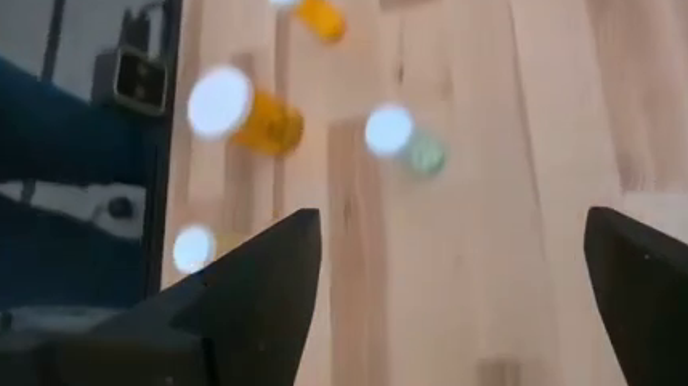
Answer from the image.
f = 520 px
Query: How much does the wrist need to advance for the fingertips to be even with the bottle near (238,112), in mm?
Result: 205mm.
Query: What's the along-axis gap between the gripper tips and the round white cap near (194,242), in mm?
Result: 165mm.
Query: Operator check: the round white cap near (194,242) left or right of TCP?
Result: Left.
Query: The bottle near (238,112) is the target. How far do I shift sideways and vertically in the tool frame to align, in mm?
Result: Left: 112mm, down: 39mm.
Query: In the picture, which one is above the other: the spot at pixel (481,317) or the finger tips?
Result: The finger tips.
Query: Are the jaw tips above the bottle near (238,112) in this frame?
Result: No.
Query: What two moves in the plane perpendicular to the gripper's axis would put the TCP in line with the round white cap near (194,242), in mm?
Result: Left: 133mm, down: 106mm.
